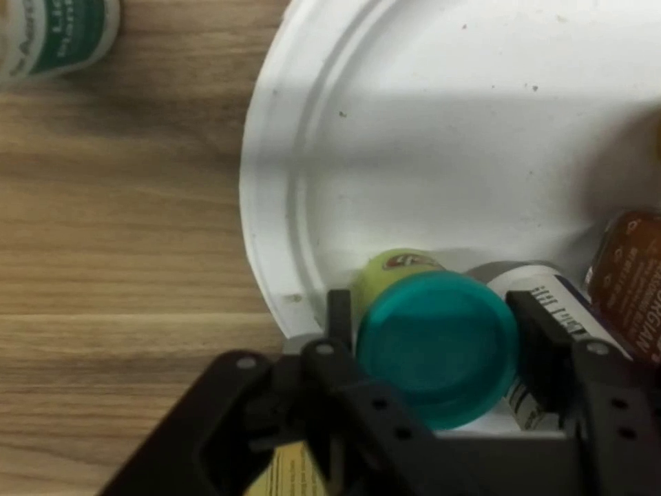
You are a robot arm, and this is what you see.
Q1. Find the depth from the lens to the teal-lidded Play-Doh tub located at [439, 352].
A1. 0.157 m

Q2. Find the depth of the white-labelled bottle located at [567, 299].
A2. 0.168 m

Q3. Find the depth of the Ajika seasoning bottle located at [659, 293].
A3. 0.160 m

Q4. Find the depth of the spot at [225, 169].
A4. 0.180 m

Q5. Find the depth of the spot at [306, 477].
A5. 0.214 m

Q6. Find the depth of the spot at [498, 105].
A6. 0.172 m

